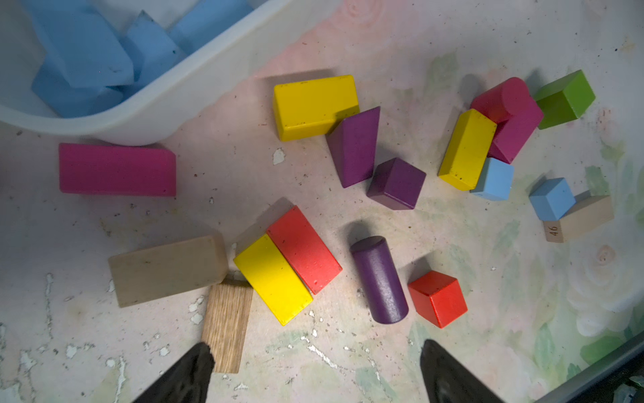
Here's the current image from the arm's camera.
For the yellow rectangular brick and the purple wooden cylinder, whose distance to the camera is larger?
the yellow rectangular brick
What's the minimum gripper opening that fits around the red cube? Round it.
about 4 centimetres
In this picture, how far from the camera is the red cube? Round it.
about 18 centimetres
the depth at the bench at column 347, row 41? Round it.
about 19 centimetres
